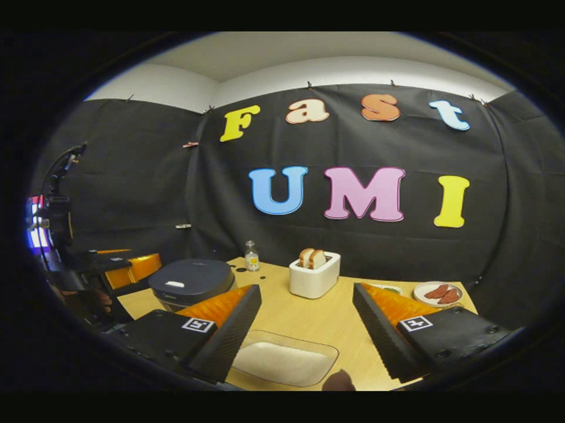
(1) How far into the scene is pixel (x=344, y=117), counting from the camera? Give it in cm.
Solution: roughly 64.5 centimeters
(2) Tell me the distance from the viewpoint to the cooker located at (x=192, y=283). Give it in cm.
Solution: roughly 37.3 centimeters
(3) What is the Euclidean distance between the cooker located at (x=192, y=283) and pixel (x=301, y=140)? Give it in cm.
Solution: roughly 75.8 centimeters
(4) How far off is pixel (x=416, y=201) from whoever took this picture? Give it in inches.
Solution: roughly 22.0 inches
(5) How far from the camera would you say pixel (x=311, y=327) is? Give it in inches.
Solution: roughly 15.5 inches
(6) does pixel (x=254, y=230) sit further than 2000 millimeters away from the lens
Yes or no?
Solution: no
